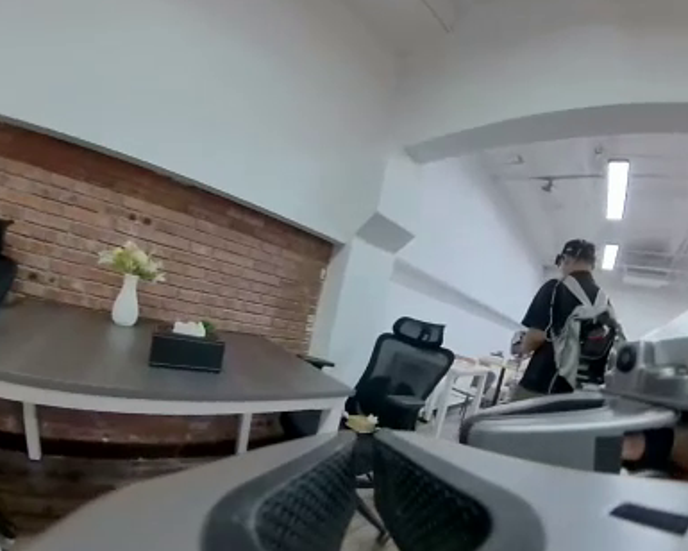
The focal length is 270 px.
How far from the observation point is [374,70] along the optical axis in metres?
1.792

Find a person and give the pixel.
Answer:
(574,331)

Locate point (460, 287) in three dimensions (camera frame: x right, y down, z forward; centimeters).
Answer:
(123.0, 11.0, 270.9)

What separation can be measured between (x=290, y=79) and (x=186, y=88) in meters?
0.586

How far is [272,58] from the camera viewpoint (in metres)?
1.299

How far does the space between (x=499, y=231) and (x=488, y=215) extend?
439 millimetres

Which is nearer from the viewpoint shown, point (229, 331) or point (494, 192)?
point (229, 331)

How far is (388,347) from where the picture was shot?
5.411ft

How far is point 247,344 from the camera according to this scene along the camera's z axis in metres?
1.200

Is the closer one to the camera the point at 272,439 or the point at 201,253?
the point at 201,253

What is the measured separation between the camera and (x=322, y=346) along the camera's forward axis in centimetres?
163.1

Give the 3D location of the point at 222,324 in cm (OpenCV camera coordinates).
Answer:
(-65.4, 25.5, 137.2)

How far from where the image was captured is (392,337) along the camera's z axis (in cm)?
169.1

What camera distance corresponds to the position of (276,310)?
157.9 cm

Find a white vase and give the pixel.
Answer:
(124, 303)

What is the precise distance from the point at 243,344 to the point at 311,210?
0.827m

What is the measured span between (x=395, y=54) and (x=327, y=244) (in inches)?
68.48

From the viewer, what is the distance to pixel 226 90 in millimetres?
1170

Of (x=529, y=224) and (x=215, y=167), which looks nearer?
(x=215, y=167)
